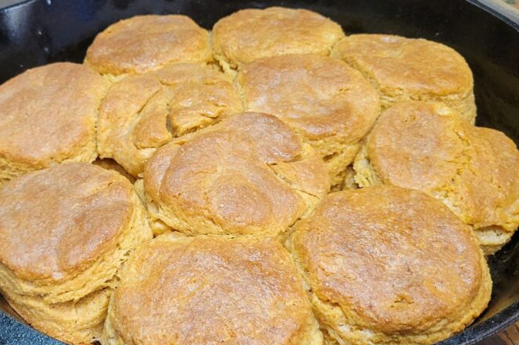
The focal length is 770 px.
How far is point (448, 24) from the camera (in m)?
0.39
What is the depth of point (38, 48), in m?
0.39
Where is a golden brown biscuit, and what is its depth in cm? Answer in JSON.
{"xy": [214, 308], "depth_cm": 26.6}
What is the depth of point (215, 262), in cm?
27.7
